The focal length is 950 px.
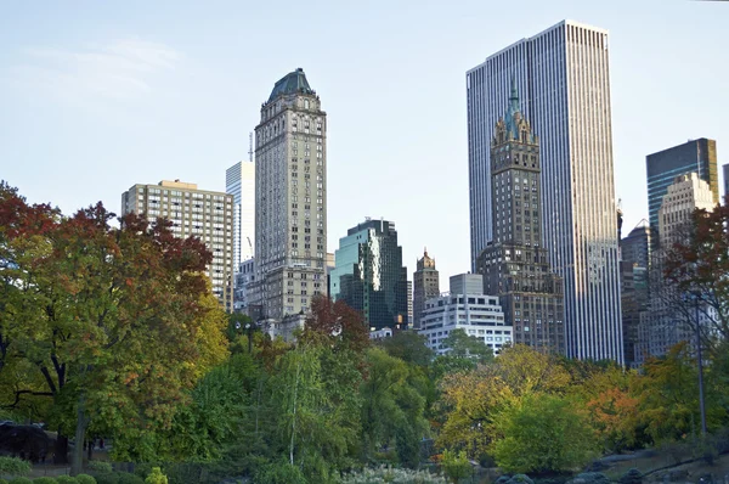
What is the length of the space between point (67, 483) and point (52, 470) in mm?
6833

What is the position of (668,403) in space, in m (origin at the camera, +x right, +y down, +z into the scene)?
(19.92, 10.54, 62.12)

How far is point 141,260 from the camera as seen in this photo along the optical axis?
1921 inches

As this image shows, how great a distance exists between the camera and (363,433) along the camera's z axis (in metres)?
62.8

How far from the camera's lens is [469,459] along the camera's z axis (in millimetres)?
66312

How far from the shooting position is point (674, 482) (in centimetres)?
5231

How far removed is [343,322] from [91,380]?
27.4m

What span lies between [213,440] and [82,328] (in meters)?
10.2

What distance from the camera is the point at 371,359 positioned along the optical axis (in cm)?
7575

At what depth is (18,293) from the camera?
46719mm

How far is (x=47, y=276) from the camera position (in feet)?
153

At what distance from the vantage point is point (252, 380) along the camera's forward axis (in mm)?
59281

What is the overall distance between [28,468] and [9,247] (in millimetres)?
11165

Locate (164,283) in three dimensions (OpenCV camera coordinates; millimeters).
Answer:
(-10955, 2298, 52031)

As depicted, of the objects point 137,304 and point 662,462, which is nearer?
point 137,304

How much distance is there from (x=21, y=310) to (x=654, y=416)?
39579mm

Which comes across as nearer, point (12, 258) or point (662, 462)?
point (12, 258)

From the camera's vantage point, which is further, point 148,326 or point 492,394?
point 492,394

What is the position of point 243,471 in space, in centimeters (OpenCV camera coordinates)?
(-624, 1182, 4900)

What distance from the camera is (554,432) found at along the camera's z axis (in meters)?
55.1

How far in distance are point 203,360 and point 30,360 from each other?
66.1ft
